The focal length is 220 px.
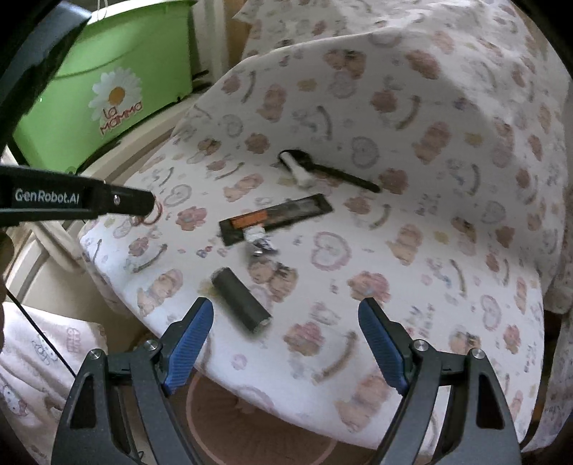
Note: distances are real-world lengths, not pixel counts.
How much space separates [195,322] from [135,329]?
551 mm

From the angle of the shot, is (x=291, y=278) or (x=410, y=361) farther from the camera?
(x=291, y=278)

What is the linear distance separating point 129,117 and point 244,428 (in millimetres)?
700

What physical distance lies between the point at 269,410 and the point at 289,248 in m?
0.121

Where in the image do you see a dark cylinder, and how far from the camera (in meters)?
(240, 300), 0.136 meters

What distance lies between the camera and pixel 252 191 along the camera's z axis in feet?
0.713

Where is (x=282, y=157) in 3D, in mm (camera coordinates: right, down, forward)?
(-4, -94, 234)

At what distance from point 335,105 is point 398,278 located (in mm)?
172

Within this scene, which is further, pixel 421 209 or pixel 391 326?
pixel 421 209

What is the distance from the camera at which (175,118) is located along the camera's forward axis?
344 millimetres

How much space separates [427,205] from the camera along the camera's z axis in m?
0.202

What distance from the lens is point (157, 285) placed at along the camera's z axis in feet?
0.508

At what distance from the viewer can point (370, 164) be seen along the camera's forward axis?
21.2 cm

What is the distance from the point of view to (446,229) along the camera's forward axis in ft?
0.607

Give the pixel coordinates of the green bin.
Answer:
(118, 72)

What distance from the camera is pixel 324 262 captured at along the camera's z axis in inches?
6.60

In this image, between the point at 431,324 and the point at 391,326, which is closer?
the point at 391,326

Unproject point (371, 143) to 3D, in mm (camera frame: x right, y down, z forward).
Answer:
(87, -99, 197)

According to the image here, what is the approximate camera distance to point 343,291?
15.3 centimetres
